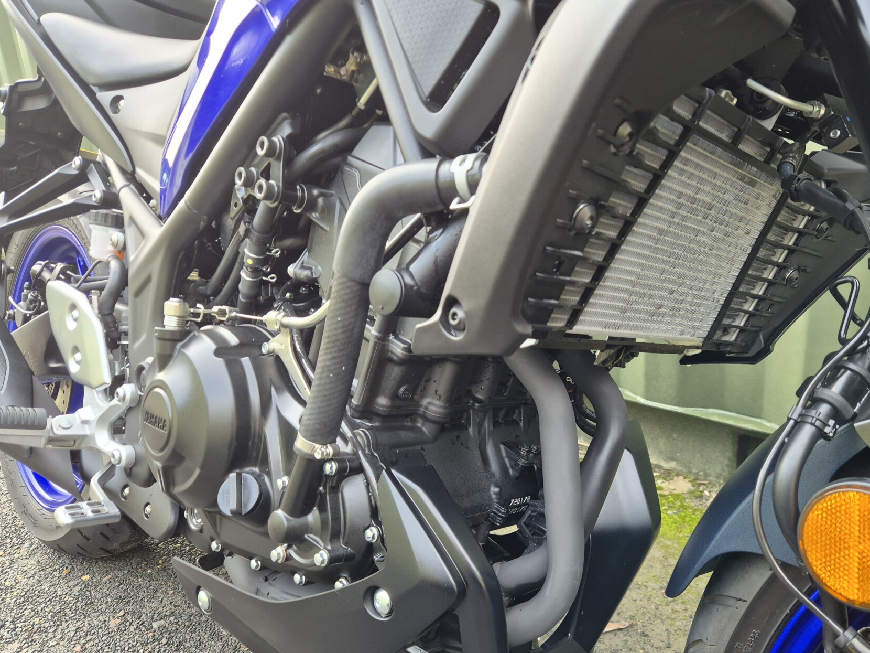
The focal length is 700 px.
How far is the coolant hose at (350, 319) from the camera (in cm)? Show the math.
Edge pixels: (461, 155), (273, 539)
Physical size ≈ 30.4 cm
Size in pixels = √((461 − 273)² + (539 − 155)²) = 428 px
Distance from the camera = focal length × physical size / size in pixels = 700 × 30.4 / 428 = 49.7 cm
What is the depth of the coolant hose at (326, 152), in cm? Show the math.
Edge pixels: (283, 177), (365, 128)
Physical size ≈ 9.3 cm
Size in pixels = √((365 − 283)² + (177 − 128)²) = 96 px
Distance from the camera = focal length × physical size / size in pixels = 700 × 9.3 / 96 = 67.8 cm
